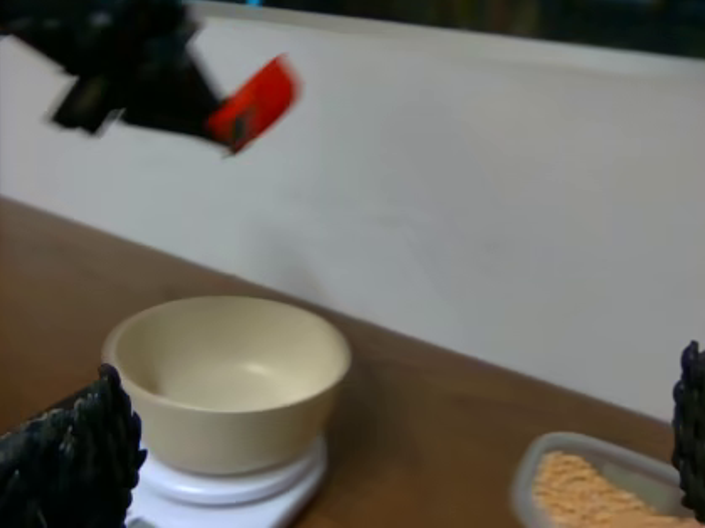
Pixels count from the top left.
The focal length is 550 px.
Pulling the bowl at (231, 362) to centre it in the picture: is the leading edge its left or right side? Right
Measured horizontally, which side edge of the photo is a shorter distance from the bowl at (231, 362): left or right? Left
